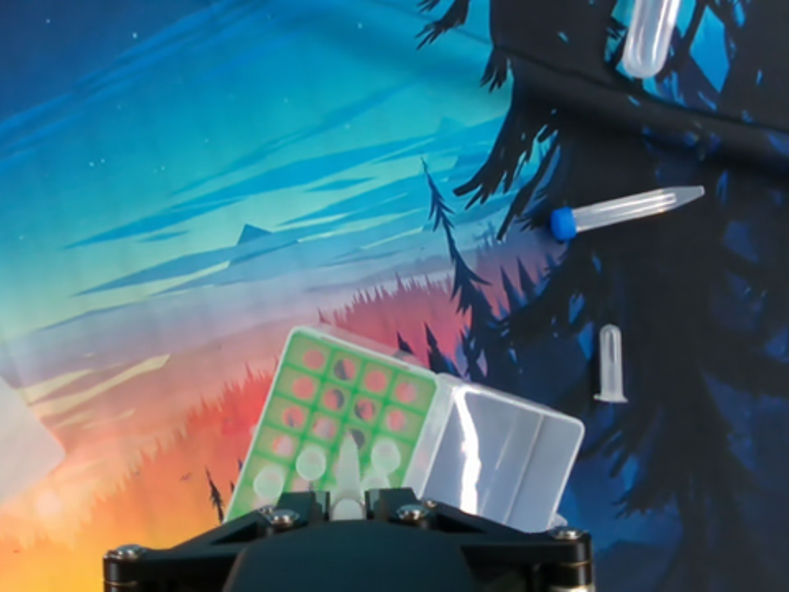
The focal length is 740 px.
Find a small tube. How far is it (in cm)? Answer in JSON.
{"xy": [646, 51], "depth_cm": 51.4}
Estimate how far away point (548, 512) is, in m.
0.446
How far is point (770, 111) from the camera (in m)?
0.522
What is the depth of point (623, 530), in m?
0.539
